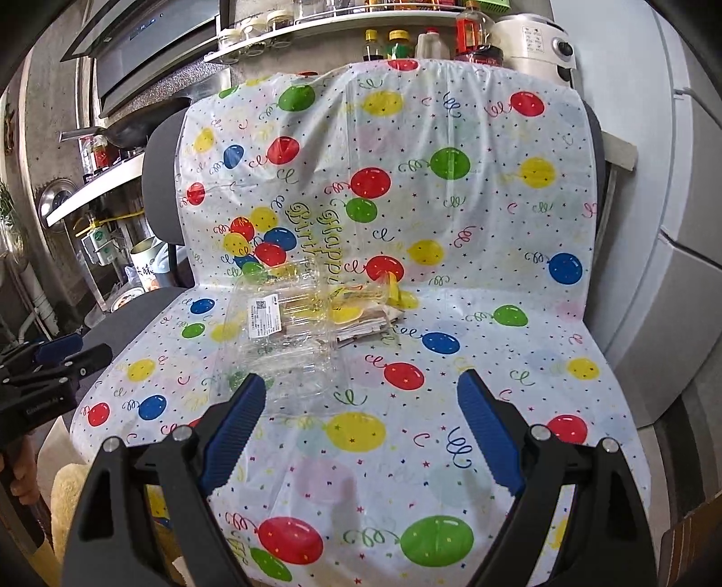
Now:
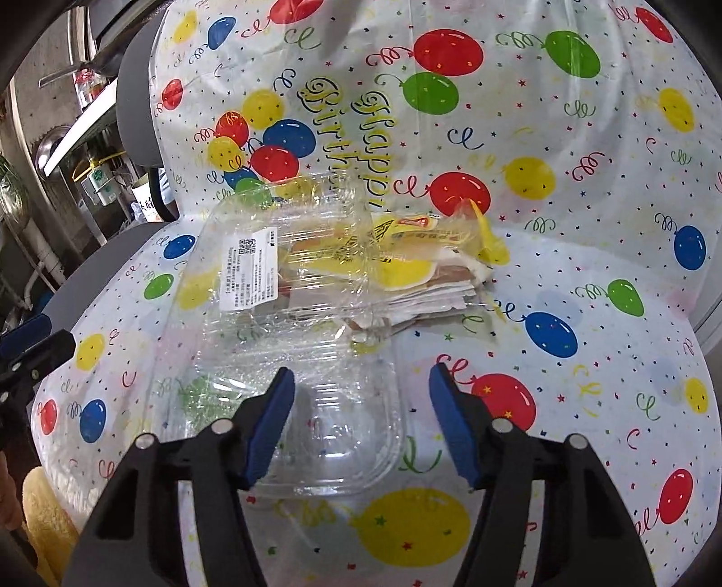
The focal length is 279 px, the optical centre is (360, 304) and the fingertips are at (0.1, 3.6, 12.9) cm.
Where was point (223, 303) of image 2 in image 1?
[251, 334]
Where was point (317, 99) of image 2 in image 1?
[297, 215]
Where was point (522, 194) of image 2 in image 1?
[423, 263]
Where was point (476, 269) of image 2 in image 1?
[390, 312]
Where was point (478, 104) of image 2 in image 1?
[389, 213]
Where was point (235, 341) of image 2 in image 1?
[258, 353]
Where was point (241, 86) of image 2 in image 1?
[249, 201]
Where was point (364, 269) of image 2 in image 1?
[325, 314]
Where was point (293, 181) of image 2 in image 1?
[283, 266]
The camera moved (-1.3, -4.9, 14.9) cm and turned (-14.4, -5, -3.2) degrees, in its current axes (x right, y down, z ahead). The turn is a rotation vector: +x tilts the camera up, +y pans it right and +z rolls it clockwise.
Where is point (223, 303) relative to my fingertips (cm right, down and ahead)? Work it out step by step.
Match in image 1: (251, 334)
Lens distortion: small
Without the rotation = (251, 334) rotated by (14.4, 5, 3.2) degrees = (278, 258)
Shift in x = 278 − 223 = 55 px
Pixels from centre = 278 − 360 = -82 px
Depth = (focal length × move right − pixels from centre × move ahead) / shift = (279 × (-1.3) − (-82) × 14.9) / 55 = (-362.7 − (-1221.8)) / 55 = 859.1 / 55 = 15.6 cm
Right of the camera ≈ -8.4 cm
Down from the camera ≈ -0.1 cm
From the fingertips = (right, down, depth) − fingertips = (-8.4, -0.1, 15.6) − (0.1, 3.6, 12.9) = (-8.5, -3.7, 2.7) cm
Between the fingers? no
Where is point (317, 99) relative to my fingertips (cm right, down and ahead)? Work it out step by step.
Match in image 1: (297, 215)
Lens distortion: too large to triangulate
Depth by eye ≈ 17.7 cm
Right of the camera ≈ -3.5 cm
Down from the camera ≈ -16.5 cm
From the fingertips = (right, down, depth) − fingertips = (-3.5, -16.5, 17.7) − (0.1, 3.6, 12.9) = (-3.6, -20.1, 4.8) cm
Between the fingers? no
